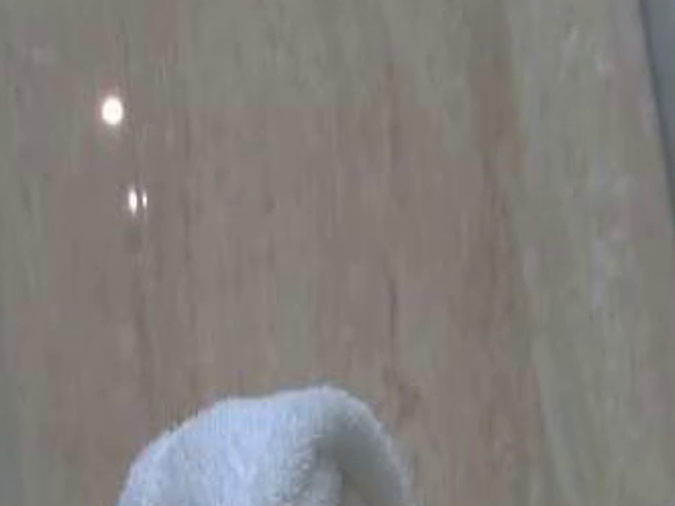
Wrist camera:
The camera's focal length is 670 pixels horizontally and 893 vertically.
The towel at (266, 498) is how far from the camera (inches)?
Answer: The depth is 7.1 inches.
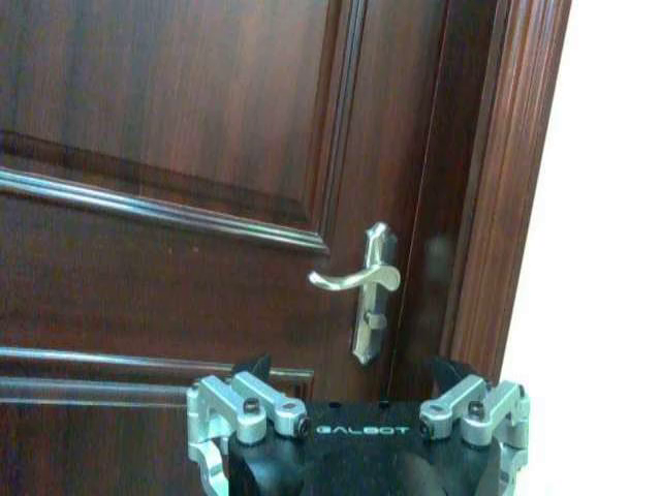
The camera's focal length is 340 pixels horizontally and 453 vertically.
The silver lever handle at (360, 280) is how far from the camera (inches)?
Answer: The depth is 15.4 inches.
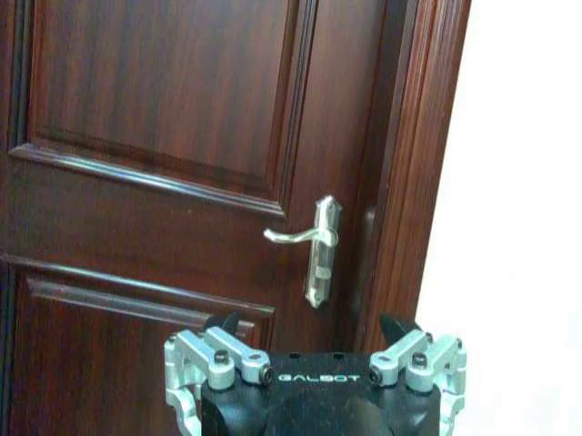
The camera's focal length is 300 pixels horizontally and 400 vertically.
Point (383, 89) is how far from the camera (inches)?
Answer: The depth is 17.2 inches.
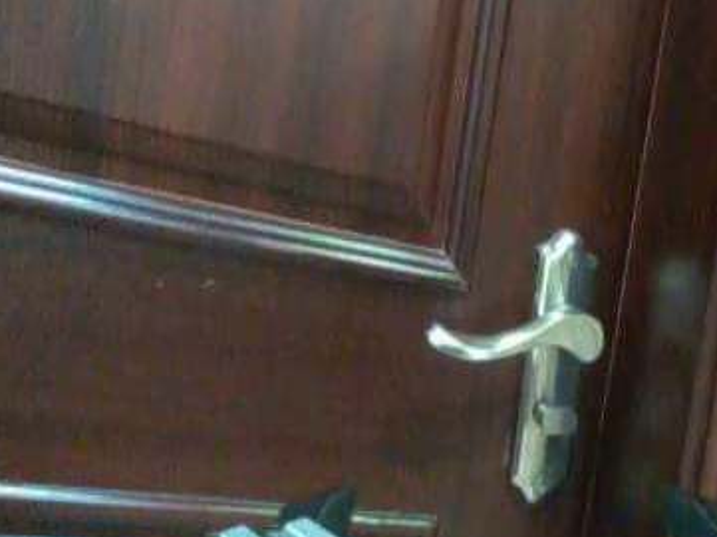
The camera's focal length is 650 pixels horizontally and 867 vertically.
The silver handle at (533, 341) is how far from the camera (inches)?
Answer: The depth is 14.8 inches.
